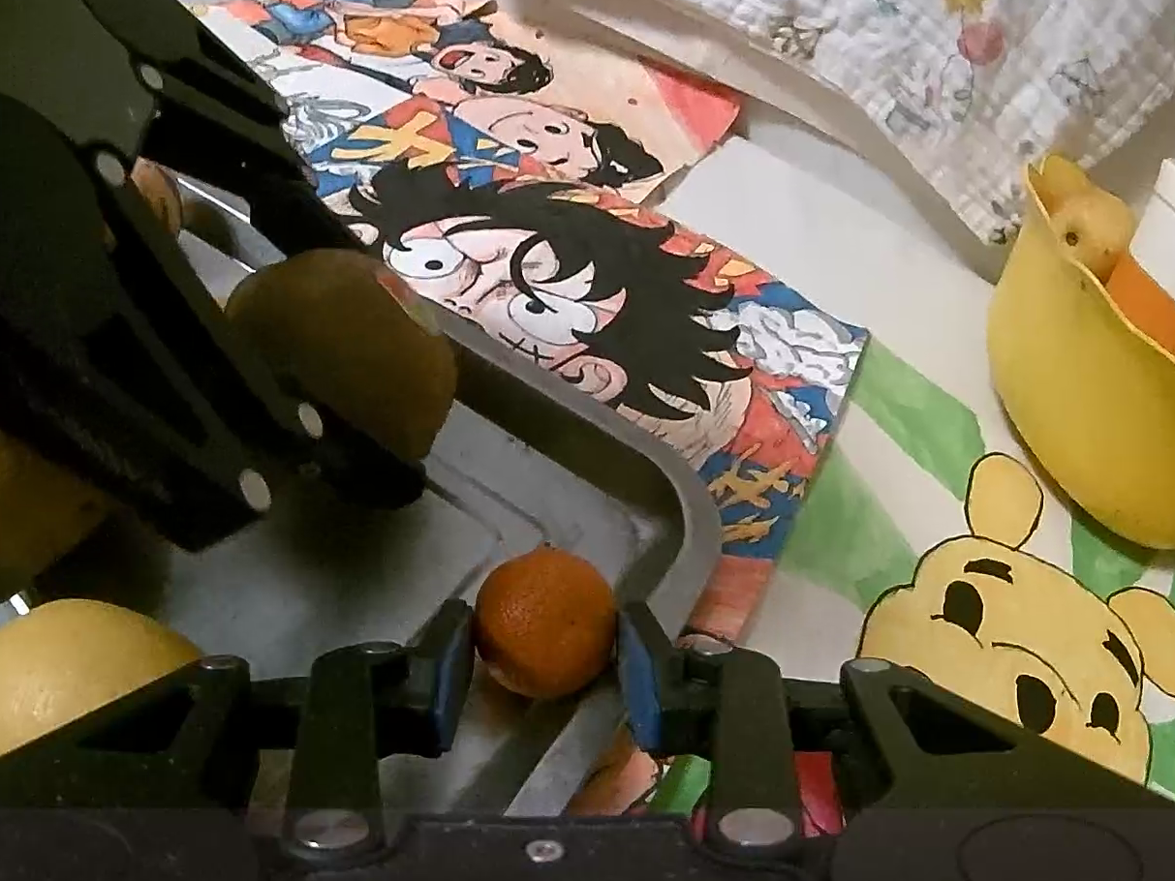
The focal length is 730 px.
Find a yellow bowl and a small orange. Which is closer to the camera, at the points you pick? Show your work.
Yellow bowl: pixel (1109, 413), depth: about 22.3 cm
Small orange: pixel (544, 623), depth: about 14.4 cm
Depths: 14.4 < 22.3
Closer to the camera: small orange
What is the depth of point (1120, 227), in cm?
25.5
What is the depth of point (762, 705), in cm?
8.4
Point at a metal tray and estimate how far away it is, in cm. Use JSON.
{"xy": [528, 462], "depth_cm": 22.3}
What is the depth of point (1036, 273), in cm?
25.0
